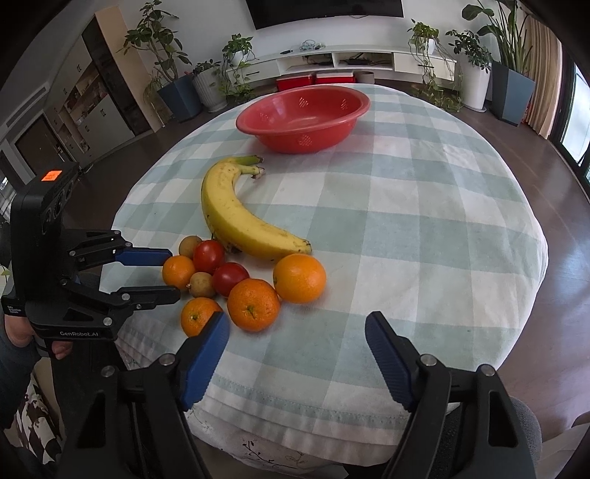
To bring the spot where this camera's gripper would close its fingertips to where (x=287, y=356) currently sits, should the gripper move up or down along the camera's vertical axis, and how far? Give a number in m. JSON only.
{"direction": "down", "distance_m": 0.038}

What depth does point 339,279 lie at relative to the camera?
0.184 m

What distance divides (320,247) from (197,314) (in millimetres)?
121

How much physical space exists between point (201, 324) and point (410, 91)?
231.9 cm

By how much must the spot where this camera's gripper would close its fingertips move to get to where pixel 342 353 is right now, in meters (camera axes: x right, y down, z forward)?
(0.032, 0.033, 0.021)

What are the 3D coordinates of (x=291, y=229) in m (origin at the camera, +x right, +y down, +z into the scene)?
(-0.005, -0.026, 0.224)

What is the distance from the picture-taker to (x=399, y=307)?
158mm

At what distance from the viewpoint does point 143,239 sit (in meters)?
0.275

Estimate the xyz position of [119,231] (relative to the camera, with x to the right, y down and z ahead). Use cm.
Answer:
(-19.0, -2.6, 18.8)

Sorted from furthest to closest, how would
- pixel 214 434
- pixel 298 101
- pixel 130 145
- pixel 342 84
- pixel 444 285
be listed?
pixel 130 145 > pixel 342 84 > pixel 298 101 > pixel 444 285 > pixel 214 434

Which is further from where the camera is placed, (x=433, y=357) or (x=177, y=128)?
(x=177, y=128)

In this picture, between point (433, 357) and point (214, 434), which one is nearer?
point (433, 357)

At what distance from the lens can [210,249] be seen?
7.79 inches

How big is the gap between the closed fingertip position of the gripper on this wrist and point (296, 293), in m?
0.031

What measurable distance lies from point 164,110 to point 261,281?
334.1 cm

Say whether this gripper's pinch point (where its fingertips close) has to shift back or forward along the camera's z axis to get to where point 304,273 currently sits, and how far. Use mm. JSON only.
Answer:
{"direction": "forward", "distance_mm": 29}

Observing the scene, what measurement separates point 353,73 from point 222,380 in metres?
2.382

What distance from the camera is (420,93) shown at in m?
1.391

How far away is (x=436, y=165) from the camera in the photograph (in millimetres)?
234

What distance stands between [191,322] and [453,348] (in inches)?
7.91

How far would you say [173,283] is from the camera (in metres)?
0.188

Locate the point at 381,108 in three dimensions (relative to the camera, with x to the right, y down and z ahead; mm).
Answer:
(164, -284, 344)

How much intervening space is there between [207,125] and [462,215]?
0.558 meters

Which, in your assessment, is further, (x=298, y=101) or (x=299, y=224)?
(x=298, y=101)

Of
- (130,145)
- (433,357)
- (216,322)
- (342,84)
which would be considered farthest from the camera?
(130,145)

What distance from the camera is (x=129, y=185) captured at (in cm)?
162.4

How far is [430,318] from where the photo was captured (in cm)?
14.7
